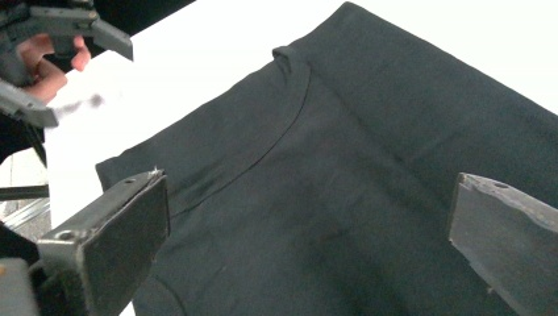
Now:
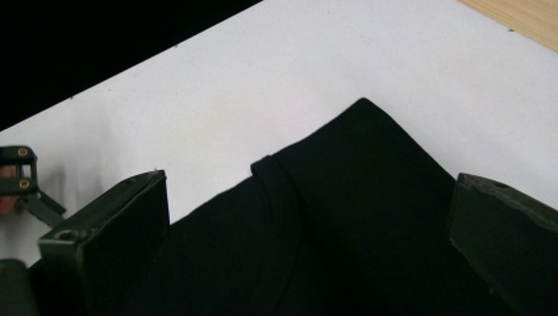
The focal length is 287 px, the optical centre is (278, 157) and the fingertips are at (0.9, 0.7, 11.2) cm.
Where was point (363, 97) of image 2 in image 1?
[347, 1]
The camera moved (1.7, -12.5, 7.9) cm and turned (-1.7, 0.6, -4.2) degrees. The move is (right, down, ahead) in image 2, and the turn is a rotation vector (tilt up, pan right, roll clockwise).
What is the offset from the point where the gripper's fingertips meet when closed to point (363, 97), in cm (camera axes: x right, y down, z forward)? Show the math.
Same point in image 1: (347, 1)
Lens distortion: small
Without the rotation = (347, 1) rotated by (1.7, -0.6, 4.2) degrees = (357, -4)
Disparity in y = -4 − 97 = -101 px
Pixels from centre = -4 − 157 = -161 px
Depth = (focal length × move down − pixels from centre × move ahead) / disparity = (287 × (-12.5) − (-161) × 7.9) / (-101) = (-3587.5 − (-1271.9)) / (-101) = -2315.6 / (-101) = 22.9 cm
Right of the camera = (x − centre x) × depth / focal length = (363 − 278) × 22.9 / 287 = 6.8 cm
Down from the camera = (y − centre y) × depth / focal length = (97 − 157) × 22.9 / 287 = -4.8 cm
Offset = (right, down, depth) − fingertips = (6.8, -4.8, 22.9) − (0.9, 0.7, 11.2) = (5.9, -5.5, 11.7) cm
Is that point where the fingertips would close? no
